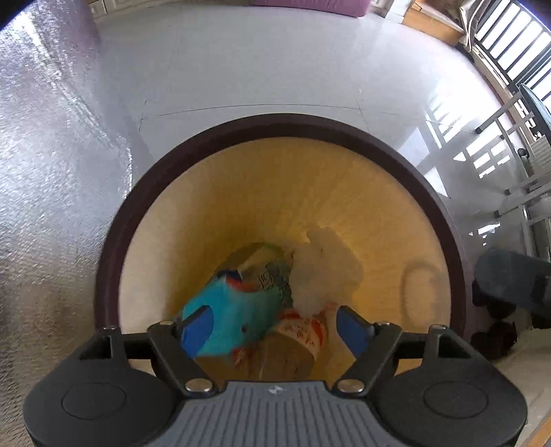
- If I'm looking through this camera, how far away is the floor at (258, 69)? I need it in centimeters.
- 81.1 centimeters.
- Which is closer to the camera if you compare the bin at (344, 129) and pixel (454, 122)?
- The bin at (344, 129).
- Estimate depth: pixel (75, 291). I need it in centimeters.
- 17.7 centimeters.
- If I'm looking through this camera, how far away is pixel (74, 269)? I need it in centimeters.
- 18.0 centimeters.
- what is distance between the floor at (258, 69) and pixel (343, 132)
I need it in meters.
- 0.913 meters.
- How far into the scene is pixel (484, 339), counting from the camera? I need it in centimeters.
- 65.1 centimeters.
